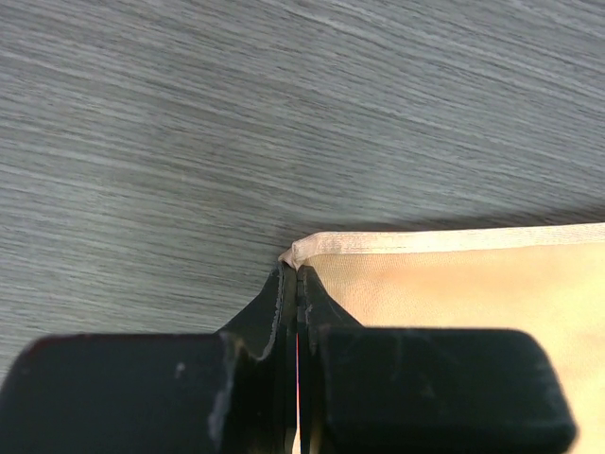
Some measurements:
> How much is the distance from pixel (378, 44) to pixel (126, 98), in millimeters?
93mm
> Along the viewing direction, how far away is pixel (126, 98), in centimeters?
12.8cm
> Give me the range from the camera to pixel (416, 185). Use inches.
6.0in
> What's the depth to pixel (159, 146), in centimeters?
13.4cm
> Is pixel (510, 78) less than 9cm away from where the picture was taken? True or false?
false
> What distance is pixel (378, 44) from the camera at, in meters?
0.136m
